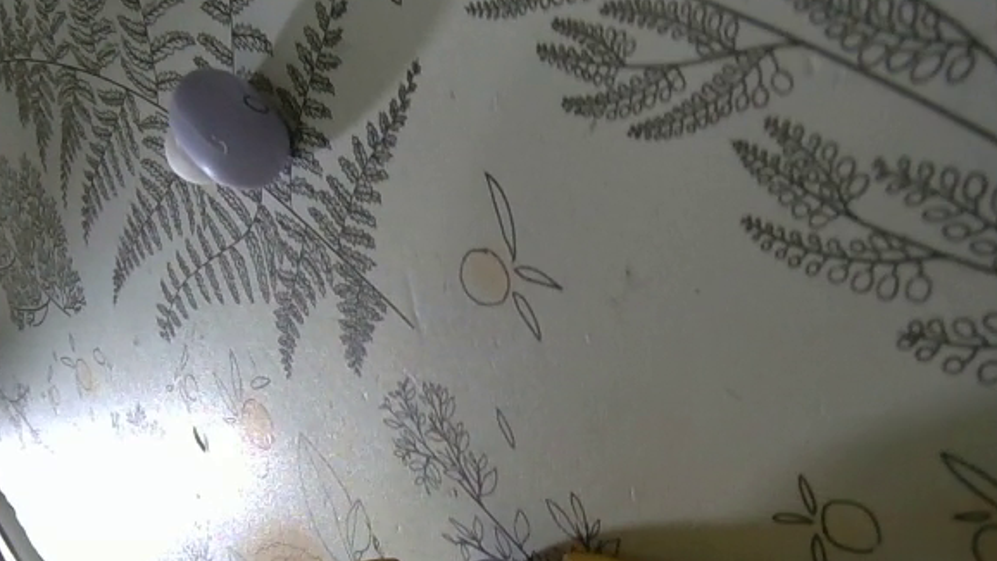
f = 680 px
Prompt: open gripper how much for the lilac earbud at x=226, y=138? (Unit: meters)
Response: about 0.02 m

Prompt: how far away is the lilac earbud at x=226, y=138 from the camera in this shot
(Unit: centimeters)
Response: about 10 cm

